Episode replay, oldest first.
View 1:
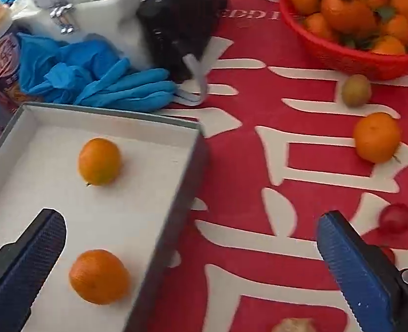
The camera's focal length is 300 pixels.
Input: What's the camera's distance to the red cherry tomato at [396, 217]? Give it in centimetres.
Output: 16.0 centimeters
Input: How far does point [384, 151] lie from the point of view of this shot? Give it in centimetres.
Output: 17.9 centimeters
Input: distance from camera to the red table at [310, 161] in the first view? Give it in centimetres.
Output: 21.4 centimeters
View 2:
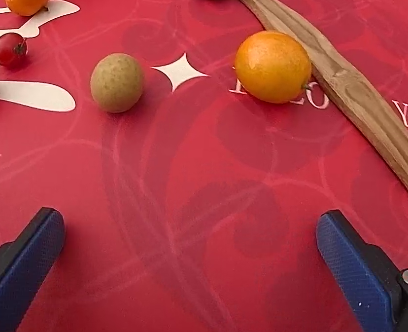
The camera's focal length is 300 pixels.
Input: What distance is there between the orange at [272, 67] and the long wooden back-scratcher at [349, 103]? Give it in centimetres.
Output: 5.0 centimeters
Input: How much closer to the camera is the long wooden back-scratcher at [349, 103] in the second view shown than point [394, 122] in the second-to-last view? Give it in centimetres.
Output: 3.6 centimeters
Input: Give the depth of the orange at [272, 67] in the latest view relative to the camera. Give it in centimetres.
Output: 12.5 centimeters
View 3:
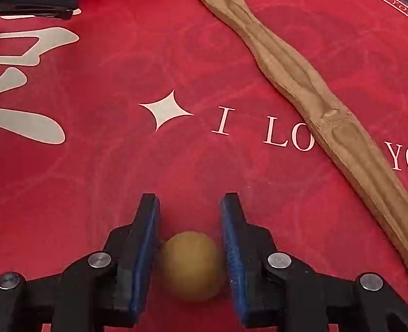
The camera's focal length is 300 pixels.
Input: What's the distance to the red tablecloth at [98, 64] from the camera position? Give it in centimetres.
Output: 18.2 centimeters
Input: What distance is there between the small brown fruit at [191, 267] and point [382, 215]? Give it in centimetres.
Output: 9.1 centimeters
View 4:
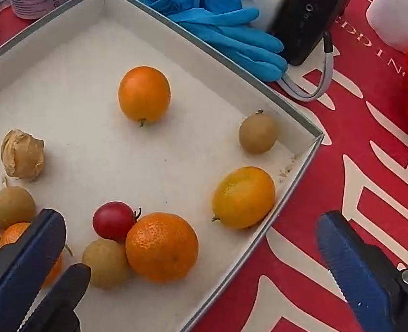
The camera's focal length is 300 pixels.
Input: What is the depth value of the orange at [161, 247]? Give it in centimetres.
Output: 14.2 centimeters
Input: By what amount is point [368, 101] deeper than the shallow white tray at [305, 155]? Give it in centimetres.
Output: 6.3 centimeters
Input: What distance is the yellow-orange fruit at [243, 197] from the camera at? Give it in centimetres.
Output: 16.2 centimeters
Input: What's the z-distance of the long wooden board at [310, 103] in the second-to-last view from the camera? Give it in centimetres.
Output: 15.6 centimeters
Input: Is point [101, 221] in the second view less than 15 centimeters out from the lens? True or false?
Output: true
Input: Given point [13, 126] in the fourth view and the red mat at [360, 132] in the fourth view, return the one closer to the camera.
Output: point [13, 126] in the fourth view
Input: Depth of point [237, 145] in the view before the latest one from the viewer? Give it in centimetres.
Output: 15.2 centimeters
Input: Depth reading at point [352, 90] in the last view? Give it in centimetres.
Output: 25.5 centimeters
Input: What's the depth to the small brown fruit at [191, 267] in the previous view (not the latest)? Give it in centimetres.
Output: 10.1 centimeters
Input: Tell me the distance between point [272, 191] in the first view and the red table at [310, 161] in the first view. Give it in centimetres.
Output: 3.6 centimeters
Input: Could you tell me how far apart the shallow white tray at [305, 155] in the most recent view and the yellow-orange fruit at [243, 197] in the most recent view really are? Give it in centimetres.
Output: 5.7 centimeters
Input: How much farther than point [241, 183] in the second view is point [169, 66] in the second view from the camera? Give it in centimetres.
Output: 2.9 centimeters
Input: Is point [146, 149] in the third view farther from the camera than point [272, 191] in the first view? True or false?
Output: false
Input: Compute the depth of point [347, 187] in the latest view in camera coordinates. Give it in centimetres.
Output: 21.3 centimeters
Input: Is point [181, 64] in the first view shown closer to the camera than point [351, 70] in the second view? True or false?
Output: false
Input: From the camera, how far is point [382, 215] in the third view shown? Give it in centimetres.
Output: 12.5 centimeters
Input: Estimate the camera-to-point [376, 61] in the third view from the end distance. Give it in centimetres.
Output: 17.1 centimeters
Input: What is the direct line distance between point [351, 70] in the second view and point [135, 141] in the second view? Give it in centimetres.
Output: 12.3 centimeters
